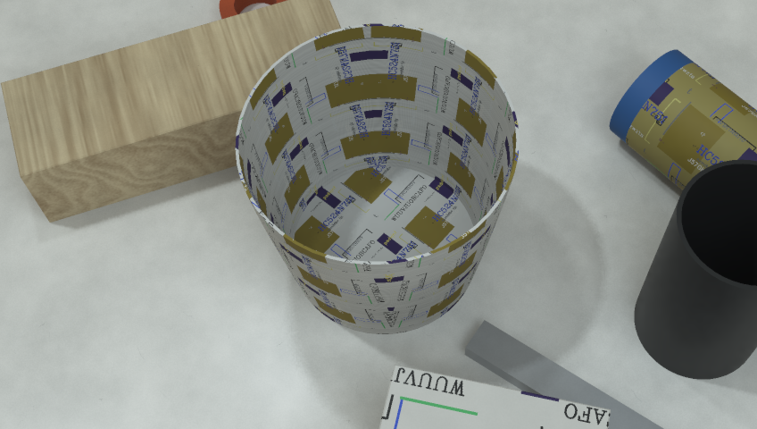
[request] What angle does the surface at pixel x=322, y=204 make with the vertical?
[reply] 90 deg
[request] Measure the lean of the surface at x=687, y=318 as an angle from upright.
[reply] 0 deg
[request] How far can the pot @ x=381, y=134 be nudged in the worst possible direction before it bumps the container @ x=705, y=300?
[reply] 89 millimeters
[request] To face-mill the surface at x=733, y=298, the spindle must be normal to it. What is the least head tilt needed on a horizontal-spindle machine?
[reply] 0 deg
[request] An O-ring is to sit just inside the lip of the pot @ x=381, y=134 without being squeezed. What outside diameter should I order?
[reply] 156 millimeters
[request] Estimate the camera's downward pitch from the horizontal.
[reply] 62 deg
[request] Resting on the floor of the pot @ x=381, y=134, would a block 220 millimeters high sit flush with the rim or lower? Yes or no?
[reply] no
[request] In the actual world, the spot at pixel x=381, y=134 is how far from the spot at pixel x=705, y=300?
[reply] 247 millimeters
